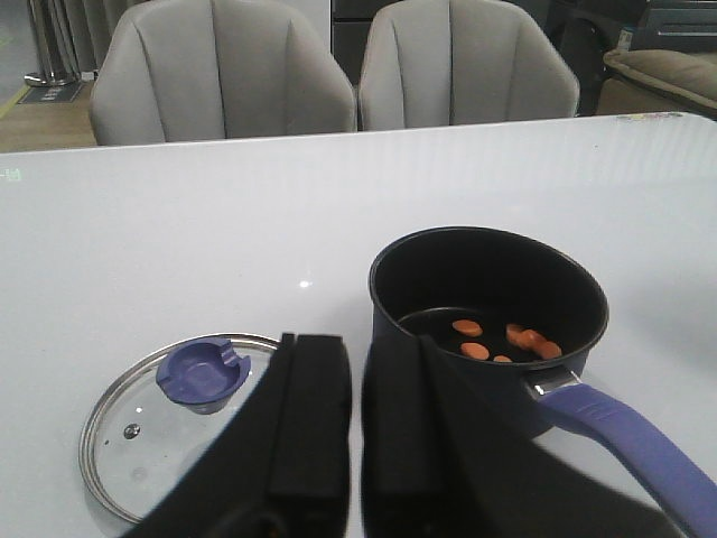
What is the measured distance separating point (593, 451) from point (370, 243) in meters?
0.315

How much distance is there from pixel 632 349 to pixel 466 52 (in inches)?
35.37

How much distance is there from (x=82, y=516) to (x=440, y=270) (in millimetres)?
320

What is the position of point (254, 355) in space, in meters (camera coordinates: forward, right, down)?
(0.462, -0.088, 0.094)

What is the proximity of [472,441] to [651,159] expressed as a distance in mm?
906

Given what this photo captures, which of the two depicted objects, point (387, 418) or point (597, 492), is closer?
point (597, 492)

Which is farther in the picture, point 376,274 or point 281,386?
point 376,274

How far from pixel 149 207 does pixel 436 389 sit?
25.82 inches

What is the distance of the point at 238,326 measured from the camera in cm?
49.6

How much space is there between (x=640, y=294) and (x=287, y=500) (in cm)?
55.8

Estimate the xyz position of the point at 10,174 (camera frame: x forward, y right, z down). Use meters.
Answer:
(0.742, -0.467, -0.094)

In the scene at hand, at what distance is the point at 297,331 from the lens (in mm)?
491

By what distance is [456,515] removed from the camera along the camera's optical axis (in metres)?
0.071

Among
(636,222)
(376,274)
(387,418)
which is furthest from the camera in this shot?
(636,222)

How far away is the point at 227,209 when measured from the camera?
686 millimetres

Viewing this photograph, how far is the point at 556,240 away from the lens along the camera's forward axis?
63.9cm

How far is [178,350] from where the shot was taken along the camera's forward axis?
385 millimetres

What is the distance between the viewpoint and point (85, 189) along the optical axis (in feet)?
2.345

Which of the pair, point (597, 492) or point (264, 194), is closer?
point (597, 492)

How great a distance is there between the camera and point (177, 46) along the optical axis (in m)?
1.062

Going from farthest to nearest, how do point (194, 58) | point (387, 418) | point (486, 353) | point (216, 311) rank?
1. point (194, 58)
2. point (216, 311)
3. point (486, 353)
4. point (387, 418)

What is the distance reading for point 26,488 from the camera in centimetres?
35.6

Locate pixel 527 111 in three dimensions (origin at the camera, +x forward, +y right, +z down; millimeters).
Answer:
(1211, 368, -291)
